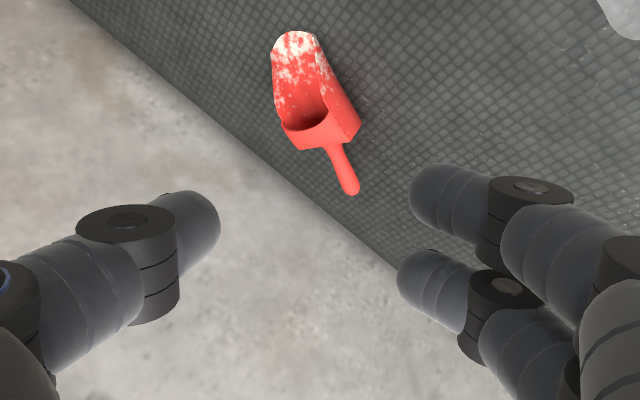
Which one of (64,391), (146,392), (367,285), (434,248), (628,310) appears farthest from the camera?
(367,285)

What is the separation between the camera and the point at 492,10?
447 mm

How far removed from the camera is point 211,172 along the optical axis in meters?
0.748

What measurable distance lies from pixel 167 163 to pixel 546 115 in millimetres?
522

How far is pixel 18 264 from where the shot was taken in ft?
0.317

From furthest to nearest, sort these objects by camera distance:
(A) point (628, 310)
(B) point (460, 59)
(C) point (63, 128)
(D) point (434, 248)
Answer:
(D) point (434, 248)
(C) point (63, 128)
(B) point (460, 59)
(A) point (628, 310)

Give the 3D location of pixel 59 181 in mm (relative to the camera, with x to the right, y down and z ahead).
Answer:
(-352, -25, 638)

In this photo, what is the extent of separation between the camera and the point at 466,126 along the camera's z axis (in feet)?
1.817

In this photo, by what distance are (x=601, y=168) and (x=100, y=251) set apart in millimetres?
539

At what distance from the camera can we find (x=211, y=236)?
0.143 m

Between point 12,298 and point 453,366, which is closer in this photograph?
point 12,298

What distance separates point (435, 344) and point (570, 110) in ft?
1.616

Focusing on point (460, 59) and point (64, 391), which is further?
point (64, 391)

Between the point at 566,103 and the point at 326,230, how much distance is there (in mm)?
435

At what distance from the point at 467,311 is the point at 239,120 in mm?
651

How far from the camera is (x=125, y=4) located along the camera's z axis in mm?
680

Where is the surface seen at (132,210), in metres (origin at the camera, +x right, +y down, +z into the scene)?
(-0.051, 0.003, 0.129)

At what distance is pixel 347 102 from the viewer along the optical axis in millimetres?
593

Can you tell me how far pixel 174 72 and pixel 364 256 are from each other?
1.430ft

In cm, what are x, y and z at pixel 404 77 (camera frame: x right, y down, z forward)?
(9.8, -14.2, 54.6)

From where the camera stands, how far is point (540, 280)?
0.105 meters

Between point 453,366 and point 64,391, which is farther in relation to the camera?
point 453,366

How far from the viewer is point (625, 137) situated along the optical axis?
0.474 meters
